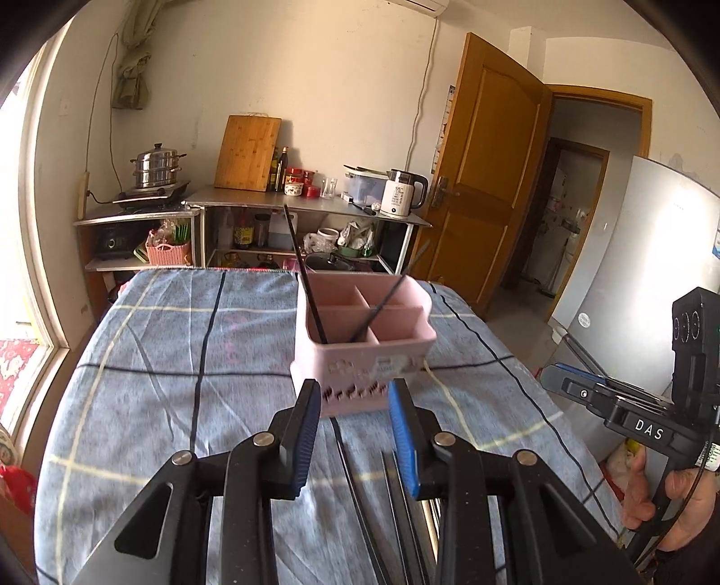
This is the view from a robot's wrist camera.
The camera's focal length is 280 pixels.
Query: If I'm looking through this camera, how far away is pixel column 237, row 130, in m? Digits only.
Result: 1.168
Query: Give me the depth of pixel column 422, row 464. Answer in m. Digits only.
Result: 0.068
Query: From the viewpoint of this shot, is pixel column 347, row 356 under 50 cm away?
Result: Yep
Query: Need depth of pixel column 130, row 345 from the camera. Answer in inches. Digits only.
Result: 12.1
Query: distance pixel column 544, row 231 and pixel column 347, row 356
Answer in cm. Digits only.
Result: 371.4
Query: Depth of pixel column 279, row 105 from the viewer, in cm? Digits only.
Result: 117.8
